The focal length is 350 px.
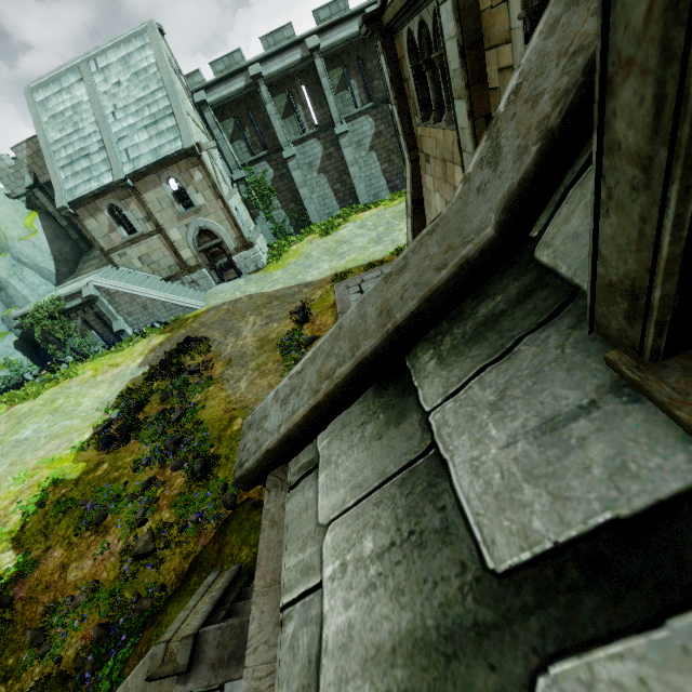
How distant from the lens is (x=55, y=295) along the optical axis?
66.3ft

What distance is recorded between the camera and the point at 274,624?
160cm

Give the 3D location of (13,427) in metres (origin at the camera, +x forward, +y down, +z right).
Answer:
(15.18, 3.58, -14.59)

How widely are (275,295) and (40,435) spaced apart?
1170 centimetres

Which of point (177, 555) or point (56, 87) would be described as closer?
point (177, 555)

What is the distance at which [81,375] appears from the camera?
709 inches

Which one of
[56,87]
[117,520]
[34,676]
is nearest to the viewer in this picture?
[34,676]

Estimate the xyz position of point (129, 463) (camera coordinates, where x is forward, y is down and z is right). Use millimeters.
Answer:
(11469, 3889, -7186)

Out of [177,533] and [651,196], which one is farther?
[177,533]

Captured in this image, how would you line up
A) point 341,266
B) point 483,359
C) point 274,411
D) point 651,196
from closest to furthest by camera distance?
point 651,196 < point 483,359 < point 274,411 < point 341,266

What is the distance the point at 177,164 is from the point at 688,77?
22993 millimetres

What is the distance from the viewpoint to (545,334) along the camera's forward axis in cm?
127

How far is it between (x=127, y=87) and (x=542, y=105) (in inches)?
1001

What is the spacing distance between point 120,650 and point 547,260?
383 inches

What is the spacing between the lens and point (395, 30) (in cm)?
798

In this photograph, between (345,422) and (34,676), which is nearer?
(345,422)

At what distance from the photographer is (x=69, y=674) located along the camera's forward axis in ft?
22.6

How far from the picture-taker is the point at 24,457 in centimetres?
1334

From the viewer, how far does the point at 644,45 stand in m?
0.65

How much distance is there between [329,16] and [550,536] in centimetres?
3052

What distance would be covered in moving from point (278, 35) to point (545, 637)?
1206 inches

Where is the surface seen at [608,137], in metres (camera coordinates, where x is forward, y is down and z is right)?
(0.81, -0.49, 0.61)

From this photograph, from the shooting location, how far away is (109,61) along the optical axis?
19.1 metres
